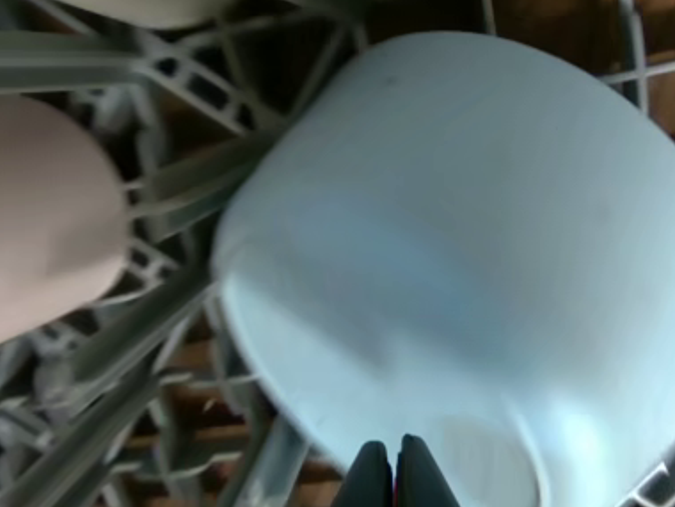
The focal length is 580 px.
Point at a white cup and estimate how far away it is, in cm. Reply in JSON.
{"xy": [480, 258], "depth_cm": 12.0}
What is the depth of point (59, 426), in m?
0.239
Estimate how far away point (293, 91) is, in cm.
18.4
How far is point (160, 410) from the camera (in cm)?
22.8
